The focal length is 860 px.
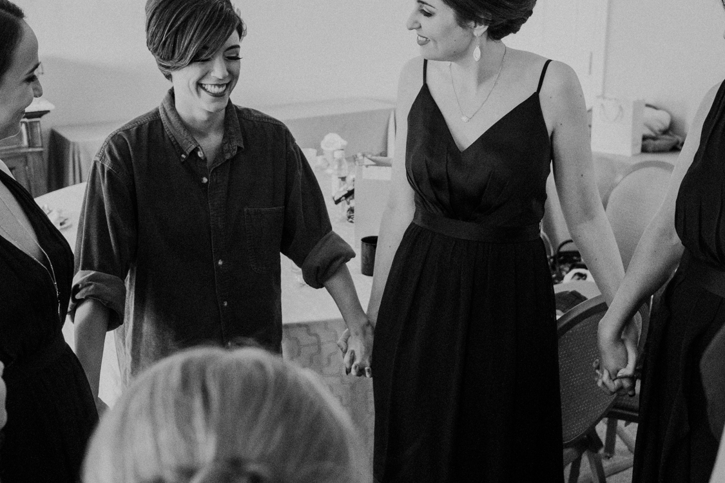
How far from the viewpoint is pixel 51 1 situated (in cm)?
547

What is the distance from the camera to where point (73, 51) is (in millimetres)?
5645

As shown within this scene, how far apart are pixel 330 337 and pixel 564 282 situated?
3.25ft

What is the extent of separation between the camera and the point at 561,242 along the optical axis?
3547 mm

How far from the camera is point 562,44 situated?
5977 mm

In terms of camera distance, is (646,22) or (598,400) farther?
(646,22)

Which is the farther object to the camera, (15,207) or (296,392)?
(15,207)

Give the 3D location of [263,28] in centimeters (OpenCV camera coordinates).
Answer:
(-73, -157, 633)

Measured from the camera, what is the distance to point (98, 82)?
5.80m

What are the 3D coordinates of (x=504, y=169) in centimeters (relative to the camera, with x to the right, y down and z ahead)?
(32, -16, 193)

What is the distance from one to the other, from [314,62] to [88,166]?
6.80 feet

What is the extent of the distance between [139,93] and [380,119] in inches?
67.7

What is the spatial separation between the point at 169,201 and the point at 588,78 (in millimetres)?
4335

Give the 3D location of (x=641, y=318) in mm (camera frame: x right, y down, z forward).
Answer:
(708, 196, 2165)

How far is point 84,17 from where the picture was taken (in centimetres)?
560

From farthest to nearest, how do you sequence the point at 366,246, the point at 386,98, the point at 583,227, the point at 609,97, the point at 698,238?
1. the point at 386,98
2. the point at 609,97
3. the point at 366,246
4. the point at 583,227
5. the point at 698,238

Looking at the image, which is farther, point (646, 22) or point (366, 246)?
point (646, 22)

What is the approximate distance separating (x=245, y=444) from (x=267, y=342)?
139 cm

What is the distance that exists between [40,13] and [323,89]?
7.06ft

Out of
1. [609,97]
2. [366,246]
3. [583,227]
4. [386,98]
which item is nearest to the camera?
[583,227]

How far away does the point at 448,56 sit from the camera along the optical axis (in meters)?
2.00

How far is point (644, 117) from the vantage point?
4.87m

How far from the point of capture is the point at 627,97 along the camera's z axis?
16.3ft
